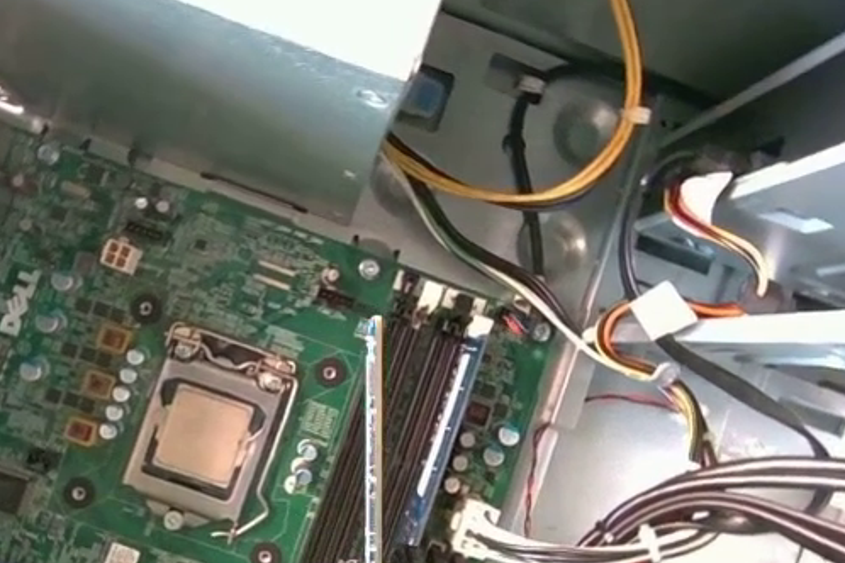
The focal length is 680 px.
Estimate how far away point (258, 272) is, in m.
0.26
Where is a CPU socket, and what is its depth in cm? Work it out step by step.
Location: (221, 402)
Opposite edges: (182, 512), (238, 343)
Size in the image = sqrt((238 - 182)**2 + (512 - 343)**2) = 178 px
Physical size ~ 6.7 cm
Distance = focal length * physical size / size in the image = 680 * 6.7 / 178 = 25.6 cm
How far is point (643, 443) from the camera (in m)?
0.29
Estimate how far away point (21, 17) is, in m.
0.16
